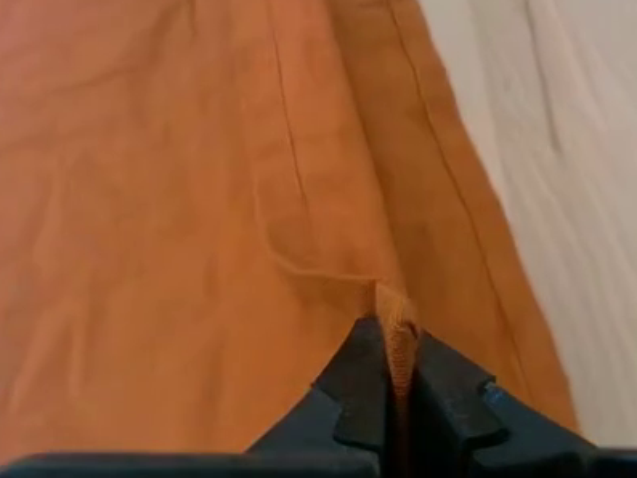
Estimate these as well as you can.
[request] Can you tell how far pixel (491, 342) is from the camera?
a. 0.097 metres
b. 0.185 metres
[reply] b
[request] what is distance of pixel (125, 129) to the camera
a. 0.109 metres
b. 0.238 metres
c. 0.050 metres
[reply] b
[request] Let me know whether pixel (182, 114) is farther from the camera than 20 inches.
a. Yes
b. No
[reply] b
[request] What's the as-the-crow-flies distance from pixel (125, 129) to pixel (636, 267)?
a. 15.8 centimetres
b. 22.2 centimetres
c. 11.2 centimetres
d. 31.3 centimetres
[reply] b
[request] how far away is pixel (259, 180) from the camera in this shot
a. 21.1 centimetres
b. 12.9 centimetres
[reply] a
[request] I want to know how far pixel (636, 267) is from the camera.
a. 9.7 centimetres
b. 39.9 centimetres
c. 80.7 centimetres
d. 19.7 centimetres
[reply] d
